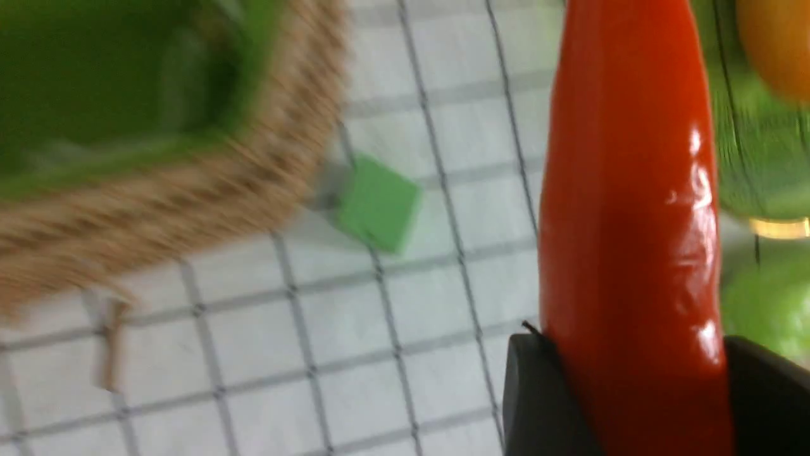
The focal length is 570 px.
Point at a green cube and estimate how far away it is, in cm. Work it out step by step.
Location: (378, 204)
Edges: (361, 242), (393, 169)
Apparent size = √((393 - 361)² + (242 - 169)²) = 80 px
Physical size ≈ 3.8 cm
Depth = focal length × physical size / apparent size = 570 × 3.8 / 80 = 27.1 cm
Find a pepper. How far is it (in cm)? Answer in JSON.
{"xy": [633, 221], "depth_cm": 8.1}
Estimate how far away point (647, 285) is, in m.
0.080
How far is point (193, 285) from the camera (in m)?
0.293
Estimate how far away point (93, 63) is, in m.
0.277
